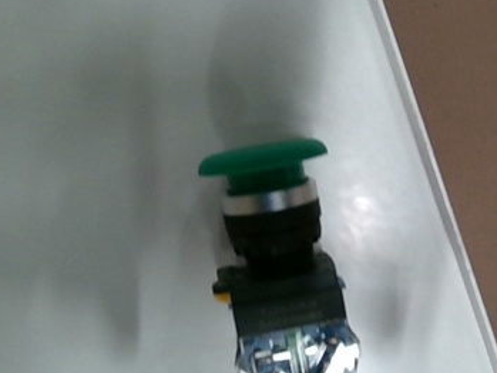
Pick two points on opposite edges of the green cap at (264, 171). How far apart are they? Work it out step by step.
Actual size ≈ 1.4 cm
Endpoints: (260, 146), (267, 191)
Size in pixels = √((267 - 260)² + (191 - 146)²) = 46 px
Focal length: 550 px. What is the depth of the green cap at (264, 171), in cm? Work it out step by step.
Distance from the camera = focal length × actual size / size in pixels = 550 × 1.4 / 46 = 16.7 cm
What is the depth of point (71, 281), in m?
0.206
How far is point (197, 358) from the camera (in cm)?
21.3
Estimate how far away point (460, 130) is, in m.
0.263
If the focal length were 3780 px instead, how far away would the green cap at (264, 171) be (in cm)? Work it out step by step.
Distance from the camera = focal length × actual size / size in pixels = 3780 × 1.4 / 46 = 115.0 cm
